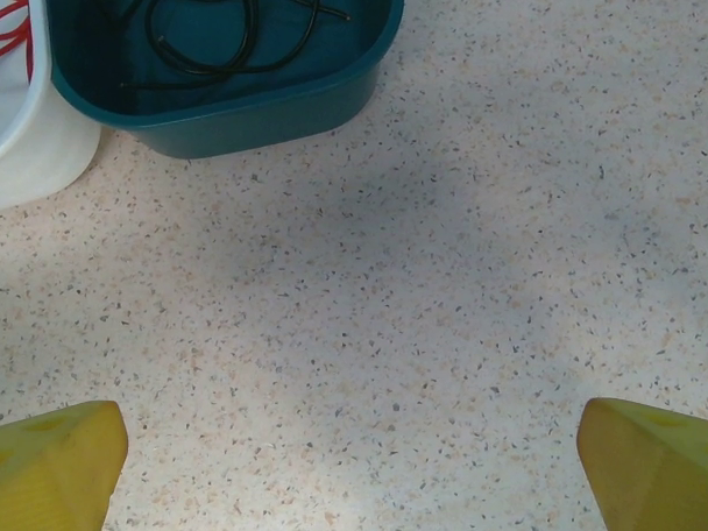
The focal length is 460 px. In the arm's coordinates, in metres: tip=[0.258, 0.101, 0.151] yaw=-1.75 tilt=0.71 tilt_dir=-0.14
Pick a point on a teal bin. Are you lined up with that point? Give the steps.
Teal bin: pixel (312, 94)
Going straight down, the gripper lands at: (359, 394)
Error right in the image ≈ -0.017 m
Error up in the image ≈ 0.124 m
Image right, in the arm's axes = (cos(yaw), sin(yaw)) = (cos(-1.75), sin(-1.75)) = (-0.178, -0.984)
Image up, in the arm's axes = (-sin(yaw), cos(yaw)) = (0.984, -0.178)
Move = error right × image right + error up × image up = -0.017 × (-0.178, -0.984) + 0.124 × (0.984, -0.178) = (0.125, -0.005) m
Target = tip + move = (0.258, 0.101) + (0.125, -0.005) = (0.383, 0.096) m
Length of the move = √(0.125² + (-0.005)²) = 0.125 m
Lined up (within 0.02 m)? 0.125 ≥ 0.02, so no
